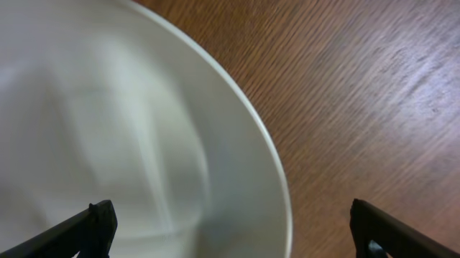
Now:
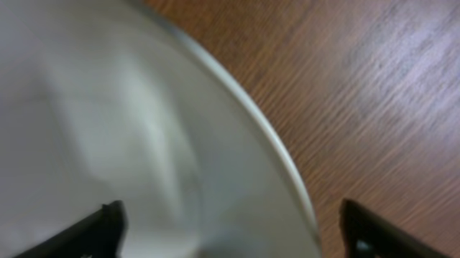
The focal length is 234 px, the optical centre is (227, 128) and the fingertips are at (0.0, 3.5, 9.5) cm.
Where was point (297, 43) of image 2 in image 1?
[277, 50]
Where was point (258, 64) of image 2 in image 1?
[248, 66]
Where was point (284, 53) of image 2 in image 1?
[268, 58]
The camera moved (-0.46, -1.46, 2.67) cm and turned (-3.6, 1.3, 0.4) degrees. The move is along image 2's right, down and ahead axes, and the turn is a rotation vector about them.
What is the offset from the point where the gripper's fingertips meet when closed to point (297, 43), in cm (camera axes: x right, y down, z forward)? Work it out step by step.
In image 1: (277, 50)
Lens distortion: small
Corrected for the turn = (277, 50) rotated by (3.6, -1.3, -0.4) degrees = (272, 33)
Parallax in x = 272 − 297 = -25 px
Pixels from centre = 272 − 227 = 45 px
Depth = (focal length × move right − pixels from centre × move ahead) / parallax = (234 × (-0.46) − 45 × 2.67) / (-25) = (-107.64 − 120.15) / (-25) = -227.79 / (-25) = 9.1 cm
Right of the camera = (x − centre x) × depth / focal length = (297 − 227) × 9.1 / 234 = 2.7 cm
Down from the camera = (y − centre y) × depth / focal length = (43 − 128) × 9.1 / 234 = -3.3 cm
From the fingertips = (right, down, depth) − fingertips = (2.7, -3.3, 9.1) − (0.0, 3.5, 9.5) = (2.7, -6.8, -0.4) cm
Between the fingers? no
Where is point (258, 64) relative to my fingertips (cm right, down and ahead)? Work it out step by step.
In image 1: (248, 66)
Lens distortion: small
Corrected for the turn = (248, 66) rotated by (3.6, -1.3, -0.4) degrees = (243, 50)
Parallax in x = 243 − 258 = -15 px
Pixels from centre = 243 − 227 = 16 px
Depth = (focal length × move right − pixels from centre × move ahead) / parallax = (234 × (-0.46) − 16 × 2.67) / (-15) = (-107.64 − 42.72) / (-15) = -150.36 / (-15) = 10.0 cm
Right of the camera = (x − centre x) × depth / focal length = (258 − 227) × 10.0 / 234 = 1.3 cm
Down from the camera = (y − centre y) × depth / focal length = (64 − 128) × 10.0 / 234 = -2.7 cm
From the fingertips = (right, down, depth) − fingertips = (1.3, -2.7, 10.0) − (0.0, 3.5, 9.5) = (1.3, -6.2, 0.5) cm
Between the fingers? no
